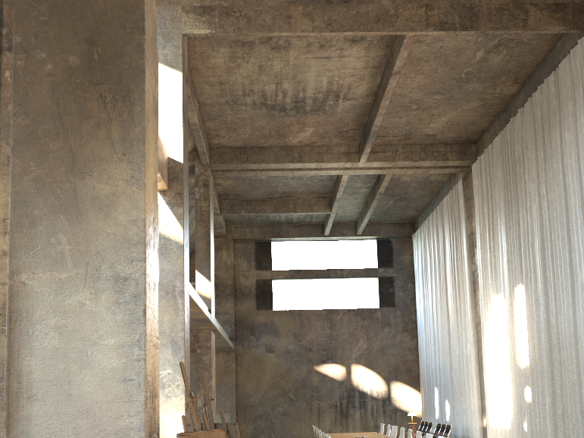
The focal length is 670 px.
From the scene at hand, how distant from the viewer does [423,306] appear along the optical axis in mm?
26790

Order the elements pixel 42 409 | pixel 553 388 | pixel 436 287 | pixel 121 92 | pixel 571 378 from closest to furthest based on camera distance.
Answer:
pixel 42 409, pixel 121 92, pixel 571 378, pixel 553 388, pixel 436 287

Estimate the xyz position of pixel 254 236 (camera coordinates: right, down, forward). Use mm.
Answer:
(-1624, 765, 29398)

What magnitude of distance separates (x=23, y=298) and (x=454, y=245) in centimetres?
1878

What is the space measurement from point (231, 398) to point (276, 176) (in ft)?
33.3

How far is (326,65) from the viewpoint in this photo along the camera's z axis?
52.6ft

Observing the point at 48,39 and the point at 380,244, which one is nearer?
the point at 48,39

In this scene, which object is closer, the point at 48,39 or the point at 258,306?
the point at 48,39

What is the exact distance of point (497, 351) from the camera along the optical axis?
17886 mm

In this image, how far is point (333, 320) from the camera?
94.6 ft

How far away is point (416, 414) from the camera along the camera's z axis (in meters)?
27.8

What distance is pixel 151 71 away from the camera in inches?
239

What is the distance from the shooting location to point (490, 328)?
18643 millimetres

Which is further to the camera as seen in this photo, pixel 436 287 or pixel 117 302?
pixel 436 287

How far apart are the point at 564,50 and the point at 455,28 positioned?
9.60 feet

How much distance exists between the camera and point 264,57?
614 inches

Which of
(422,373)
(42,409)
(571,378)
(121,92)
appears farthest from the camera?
(422,373)

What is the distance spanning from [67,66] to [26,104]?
1.52 feet

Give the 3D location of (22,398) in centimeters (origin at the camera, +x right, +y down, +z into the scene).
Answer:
(-210, 139, 502)

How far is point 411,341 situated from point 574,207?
15.9 metres

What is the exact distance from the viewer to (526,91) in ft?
55.8

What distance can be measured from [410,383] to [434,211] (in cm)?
782

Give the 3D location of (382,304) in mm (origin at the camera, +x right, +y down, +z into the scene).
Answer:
(3970, 3734, 29072)
